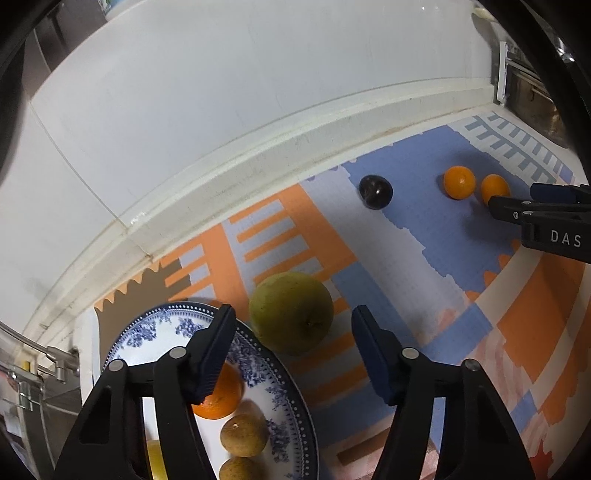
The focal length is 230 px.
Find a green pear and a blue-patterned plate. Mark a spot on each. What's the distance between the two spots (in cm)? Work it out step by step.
Green pear: pixel (291, 311), depth ≈ 11.0 cm
Blue-patterned plate: pixel (292, 403), depth ≈ 10.7 cm
Offset across the image ≈ 5.5 cm
Depth offset = 11.0 - 10.7 = 0.3 cm
Distance = √(offset across the image² + depth offset²) = √(5.5² + 0.3²) = 5.5 cm
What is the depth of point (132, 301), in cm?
19.6
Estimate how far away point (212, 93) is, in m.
0.160
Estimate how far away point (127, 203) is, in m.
0.193
